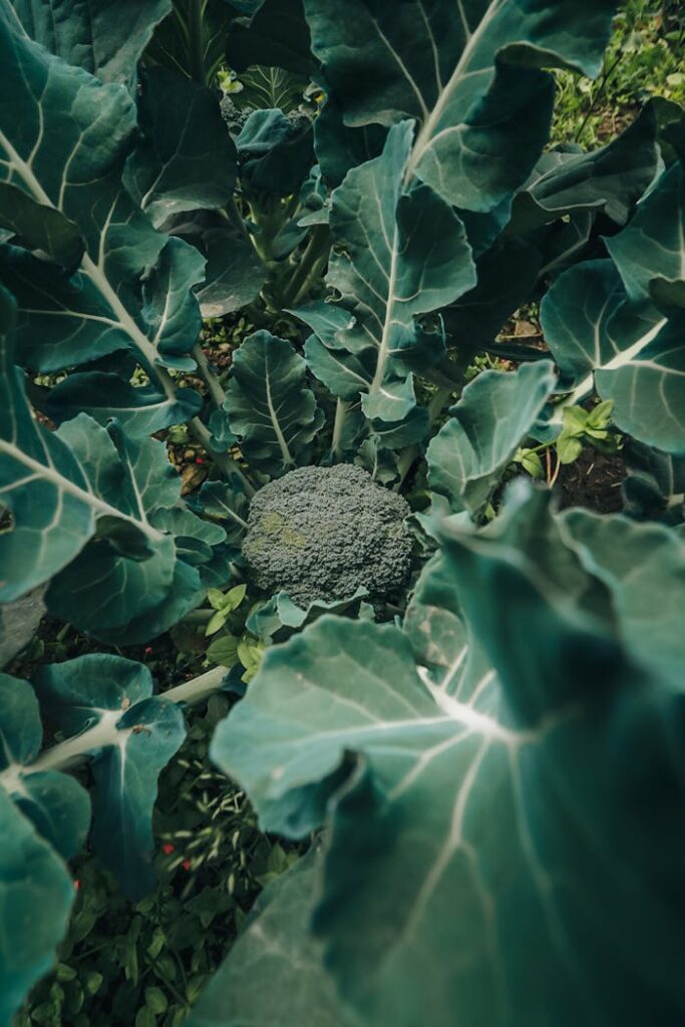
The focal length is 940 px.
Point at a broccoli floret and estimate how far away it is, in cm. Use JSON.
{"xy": [327, 537], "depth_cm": 83.1}
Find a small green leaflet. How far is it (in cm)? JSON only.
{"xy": [271, 403], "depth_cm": 86.4}
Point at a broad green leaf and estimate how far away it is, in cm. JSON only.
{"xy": [392, 268], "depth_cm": 75.7}
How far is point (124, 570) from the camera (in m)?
0.738
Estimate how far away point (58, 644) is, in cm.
95.7
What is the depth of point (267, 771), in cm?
52.3
